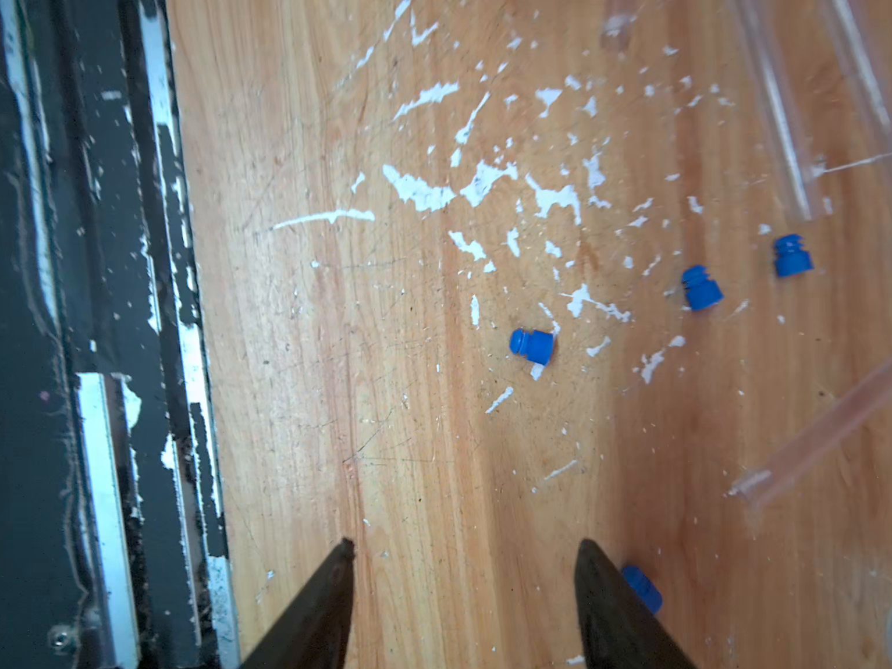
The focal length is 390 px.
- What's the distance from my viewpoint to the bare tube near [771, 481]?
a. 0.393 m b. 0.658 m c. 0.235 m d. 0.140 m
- c
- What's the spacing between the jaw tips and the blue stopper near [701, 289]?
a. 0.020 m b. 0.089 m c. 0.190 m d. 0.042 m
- c
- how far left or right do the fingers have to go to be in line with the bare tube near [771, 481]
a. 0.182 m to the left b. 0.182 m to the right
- b
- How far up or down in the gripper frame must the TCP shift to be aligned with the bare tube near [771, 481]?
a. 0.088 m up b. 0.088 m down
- b
